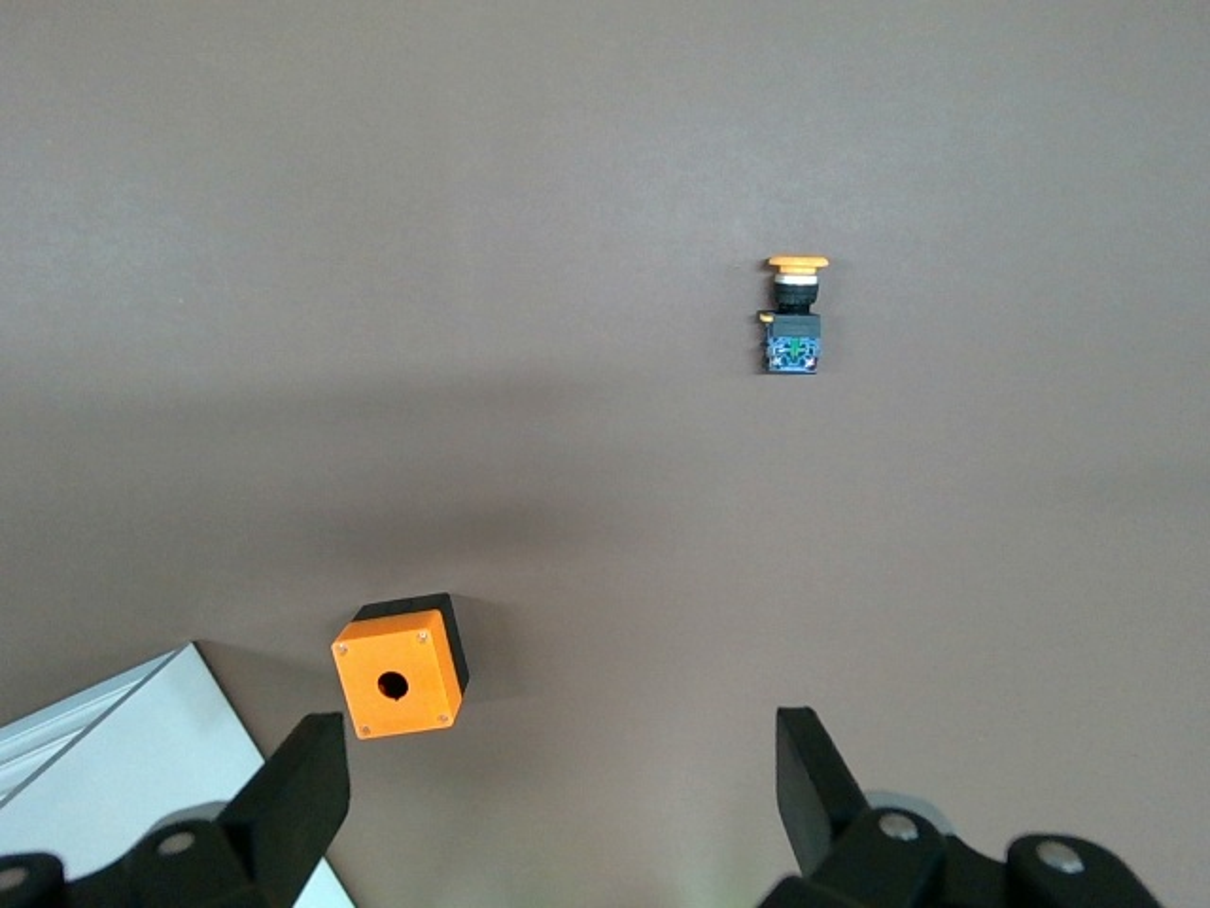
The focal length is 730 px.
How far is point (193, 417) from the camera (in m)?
0.538
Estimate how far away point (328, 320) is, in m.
0.520
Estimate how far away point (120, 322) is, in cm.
52.3
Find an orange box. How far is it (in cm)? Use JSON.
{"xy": [401, 661], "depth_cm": 51.2}
